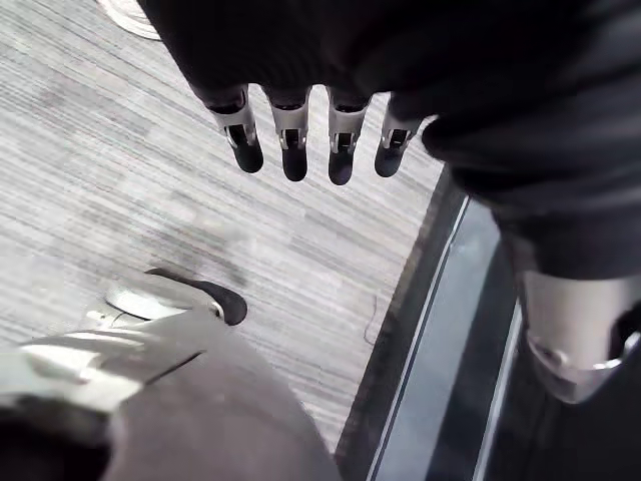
**Question:** Where along the depth axis is the spot at (43, 61), counting from the camera in cm? Use a full sentence.
**Answer:** Relative to the camera, the spot at (43, 61) sits at a depth of 52.5 cm.

**Question:** Camera distance of the spot at (300, 143) in cm? Use a full sentence.
**Answer:** The distance from the camera to the spot at (300, 143) is 15.7 cm.

**Question:** Pick the nearer of the spot at (242, 23) and the spot at (332, 179). Use a full sentence.
**Answer:** Of the spot at (242, 23) and the spot at (332, 179), the one in front from the camera's view is the spot at (242, 23).

**Question:** Farther one, the spot at (423, 159) or the spot at (397, 101)? Use a full sentence.
**Answer:** In this photo, of the spot at (423, 159) and the spot at (397, 101), the more distant one is the spot at (423, 159).

**Question:** What is the distance between the camera and the spot at (170, 430) in cm? Use a full sentence.
**Answer:** The spot at (170, 430) has a depth from the camera of 10.8 cm.

**Question:** Find the real distance, not the image one, between the spot at (43, 61) and the spot at (423, 159). Use cm. Use a full sentence.
**Answer:** The real-world distance between the spot at (43, 61) and the spot at (423, 159) is approximately 76.0 cm.

